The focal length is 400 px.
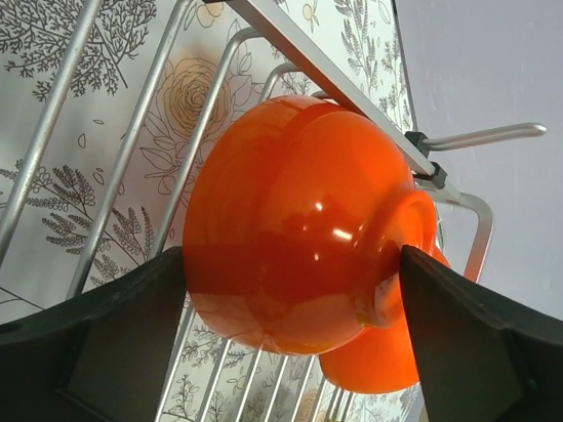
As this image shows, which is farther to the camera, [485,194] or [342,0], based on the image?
[485,194]

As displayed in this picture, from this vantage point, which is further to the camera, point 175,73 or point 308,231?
point 175,73

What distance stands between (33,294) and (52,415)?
0.329ft

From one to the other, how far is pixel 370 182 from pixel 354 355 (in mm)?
116

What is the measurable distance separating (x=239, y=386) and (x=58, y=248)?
15.0 cm

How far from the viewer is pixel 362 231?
12.5cm

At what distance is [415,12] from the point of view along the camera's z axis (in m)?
0.315

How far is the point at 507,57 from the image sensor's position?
11.70 inches

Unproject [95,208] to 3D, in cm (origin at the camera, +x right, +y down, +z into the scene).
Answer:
(-7.4, -0.1, 16.4)

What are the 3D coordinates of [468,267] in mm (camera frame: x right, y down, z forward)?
(124, 38, 263)

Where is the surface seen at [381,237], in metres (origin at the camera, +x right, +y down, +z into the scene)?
(0.032, 0.008, 0.127)

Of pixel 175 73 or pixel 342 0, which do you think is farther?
pixel 342 0

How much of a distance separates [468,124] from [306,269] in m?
0.306

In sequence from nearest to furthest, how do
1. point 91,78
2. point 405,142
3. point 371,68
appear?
point 91,78 → point 405,142 → point 371,68

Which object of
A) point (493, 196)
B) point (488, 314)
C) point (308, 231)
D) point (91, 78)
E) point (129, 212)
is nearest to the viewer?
point (488, 314)

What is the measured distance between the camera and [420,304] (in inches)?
4.71

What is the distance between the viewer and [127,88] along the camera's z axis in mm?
162

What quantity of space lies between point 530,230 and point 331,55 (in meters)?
0.299

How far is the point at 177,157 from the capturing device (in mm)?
186

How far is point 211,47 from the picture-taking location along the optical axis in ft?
0.612

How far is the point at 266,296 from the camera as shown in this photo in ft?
0.411

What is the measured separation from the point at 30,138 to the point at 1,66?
0.024 m

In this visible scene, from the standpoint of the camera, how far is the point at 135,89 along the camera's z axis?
0.541 feet
